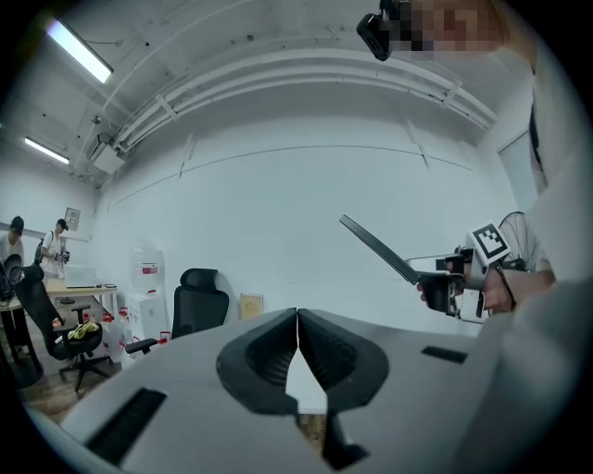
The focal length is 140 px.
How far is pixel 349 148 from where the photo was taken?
1043mm

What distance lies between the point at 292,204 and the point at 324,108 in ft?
3.83

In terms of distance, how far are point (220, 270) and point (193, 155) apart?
4.472 ft

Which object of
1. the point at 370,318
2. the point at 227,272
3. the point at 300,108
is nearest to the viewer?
the point at 370,318

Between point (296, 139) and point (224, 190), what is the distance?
788 millimetres

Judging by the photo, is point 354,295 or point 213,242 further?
point 213,242

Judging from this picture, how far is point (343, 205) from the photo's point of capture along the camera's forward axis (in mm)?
976

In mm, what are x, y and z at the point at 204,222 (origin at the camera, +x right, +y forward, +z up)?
(-804, 1085, 127)

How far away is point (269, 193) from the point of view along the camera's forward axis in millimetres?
1052

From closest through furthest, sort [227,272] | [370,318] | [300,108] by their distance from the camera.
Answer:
[370,318]
[227,272]
[300,108]

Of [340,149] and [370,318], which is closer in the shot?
[370,318]

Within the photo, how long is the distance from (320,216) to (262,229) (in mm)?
430

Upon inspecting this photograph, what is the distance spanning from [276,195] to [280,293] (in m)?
0.72

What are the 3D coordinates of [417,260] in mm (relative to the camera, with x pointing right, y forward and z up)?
(208, 196, -41)

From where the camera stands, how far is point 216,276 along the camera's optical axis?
100.0cm

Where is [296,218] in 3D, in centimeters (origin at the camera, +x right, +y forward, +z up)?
(0.1, 99.9, 13.9)

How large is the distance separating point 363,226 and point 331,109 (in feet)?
4.21

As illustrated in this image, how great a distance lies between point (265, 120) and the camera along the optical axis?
119.8cm

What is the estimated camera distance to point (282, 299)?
3.034 feet

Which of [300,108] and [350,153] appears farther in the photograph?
[300,108]

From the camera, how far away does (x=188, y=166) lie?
122.8 cm

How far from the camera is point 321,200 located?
39.28 inches

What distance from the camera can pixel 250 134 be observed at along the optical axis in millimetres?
1184
